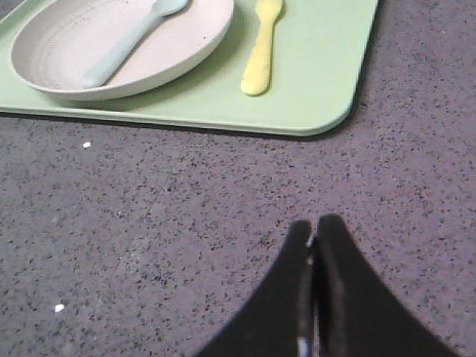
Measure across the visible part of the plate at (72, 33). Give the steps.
Actual size ≈ 19.1 cm
Edge pixels: (11, 63), (233, 7)
Size in the image = √((233 - 11)² + (63 - 7)²) = 229 px
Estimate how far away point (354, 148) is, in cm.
34.8
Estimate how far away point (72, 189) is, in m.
0.349
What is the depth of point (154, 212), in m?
0.327
